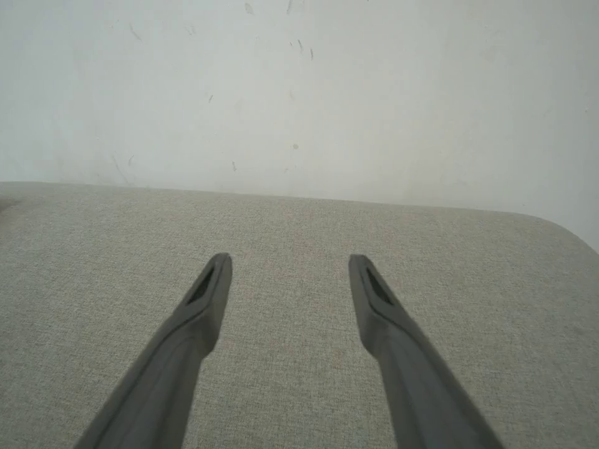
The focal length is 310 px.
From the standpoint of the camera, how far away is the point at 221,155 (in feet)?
1.996

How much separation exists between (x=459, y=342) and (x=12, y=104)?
0.878 meters

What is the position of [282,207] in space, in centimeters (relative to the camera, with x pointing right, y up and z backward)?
(-2.6, 2.6, -45.5)

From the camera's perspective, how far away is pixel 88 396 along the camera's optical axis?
212mm

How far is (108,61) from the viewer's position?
0.530 m

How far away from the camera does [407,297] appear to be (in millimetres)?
299

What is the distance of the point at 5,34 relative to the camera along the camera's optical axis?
52.2cm

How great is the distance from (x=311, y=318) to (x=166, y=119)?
49.5 cm

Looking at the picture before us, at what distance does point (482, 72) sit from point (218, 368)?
54.2 centimetres

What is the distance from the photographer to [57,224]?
1.266 feet

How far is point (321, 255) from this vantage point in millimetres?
346

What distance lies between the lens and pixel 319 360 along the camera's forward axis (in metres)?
0.241

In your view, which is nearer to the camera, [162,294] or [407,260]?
[162,294]

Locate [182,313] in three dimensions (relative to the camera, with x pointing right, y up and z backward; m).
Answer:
(-0.031, -0.024, -0.081)

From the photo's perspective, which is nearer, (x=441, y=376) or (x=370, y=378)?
(x=441, y=376)

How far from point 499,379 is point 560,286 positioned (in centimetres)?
16.9

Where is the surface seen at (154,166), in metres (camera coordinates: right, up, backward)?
(-0.307, 0.122, -0.642)

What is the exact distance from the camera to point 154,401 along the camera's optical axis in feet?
0.196

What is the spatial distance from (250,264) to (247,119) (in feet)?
1.094

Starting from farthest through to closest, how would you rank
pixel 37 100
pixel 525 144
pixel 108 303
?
pixel 37 100 → pixel 525 144 → pixel 108 303

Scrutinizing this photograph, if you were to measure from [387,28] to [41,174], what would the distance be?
796 millimetres

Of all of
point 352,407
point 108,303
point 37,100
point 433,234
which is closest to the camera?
point 352,407

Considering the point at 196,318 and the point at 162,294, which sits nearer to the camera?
the point at 196,318
